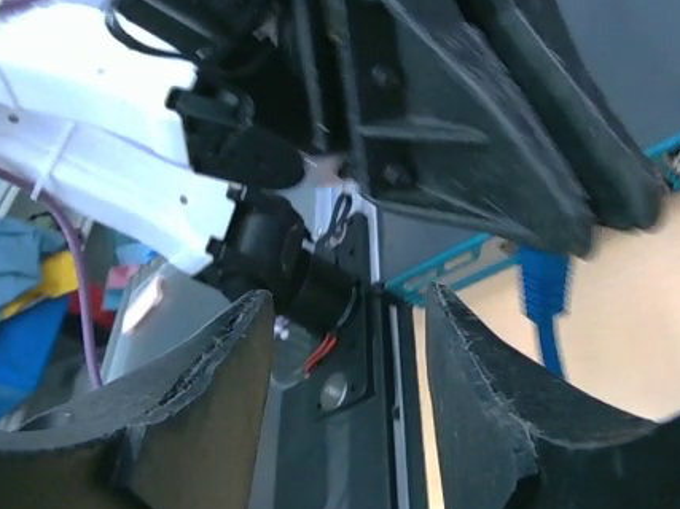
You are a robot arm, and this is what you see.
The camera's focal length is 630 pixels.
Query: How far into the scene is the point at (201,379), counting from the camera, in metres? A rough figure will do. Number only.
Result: 0.09
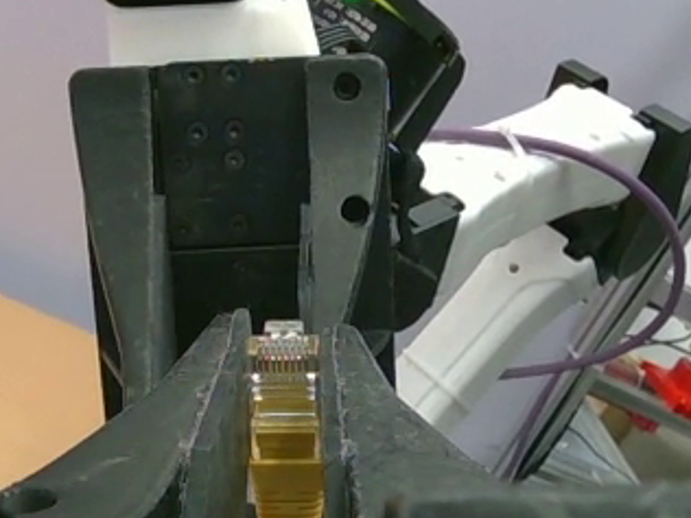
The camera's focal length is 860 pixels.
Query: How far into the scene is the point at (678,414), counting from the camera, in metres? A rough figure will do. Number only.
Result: 1.39
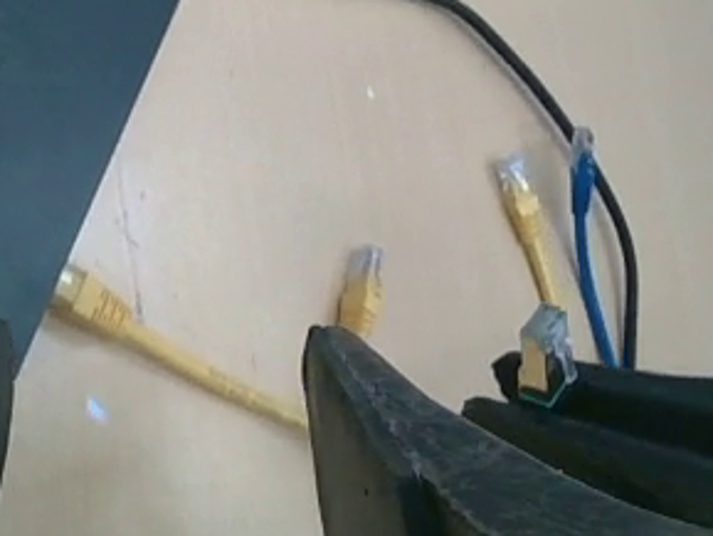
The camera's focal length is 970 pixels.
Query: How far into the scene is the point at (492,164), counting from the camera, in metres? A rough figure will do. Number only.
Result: 0.48
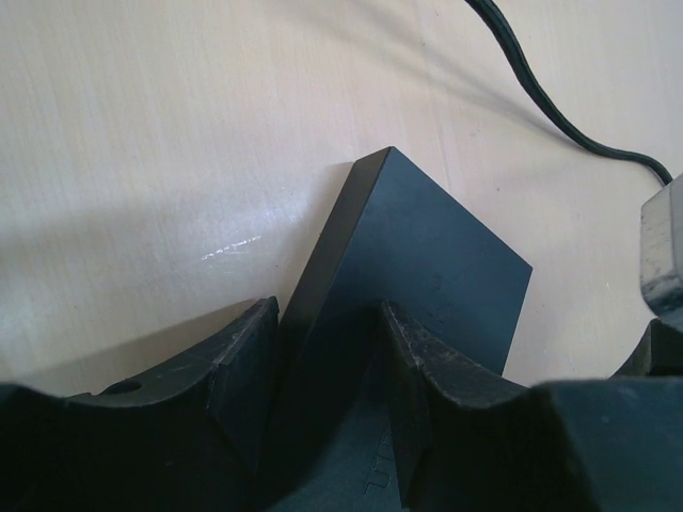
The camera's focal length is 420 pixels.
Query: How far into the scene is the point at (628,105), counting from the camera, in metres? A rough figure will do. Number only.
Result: 0.31
